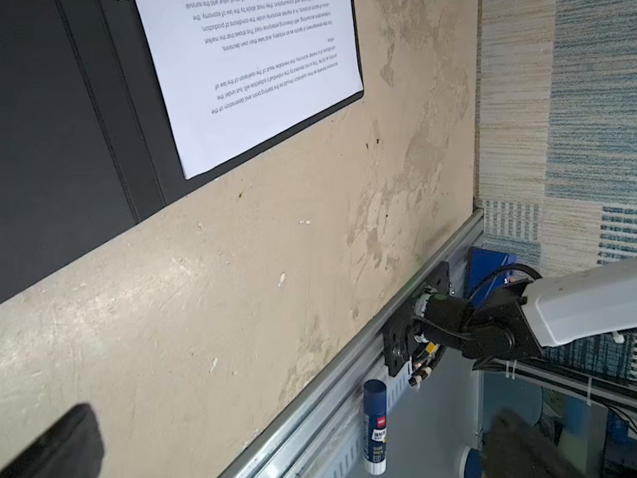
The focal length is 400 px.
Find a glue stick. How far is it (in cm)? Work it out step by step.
Pixel: (375, 425)
Edges: (375, 379), (375, 474)
Span in pixels = 474 - 379 = 95 px
Real span: about 10.3 cm
Distance from the camera = focal length * real span / span in pixels = 400 * 10.3 / 95 = 43.4 cm
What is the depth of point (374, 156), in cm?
43.0
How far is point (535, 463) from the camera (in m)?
0.076
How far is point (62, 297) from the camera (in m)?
0.198
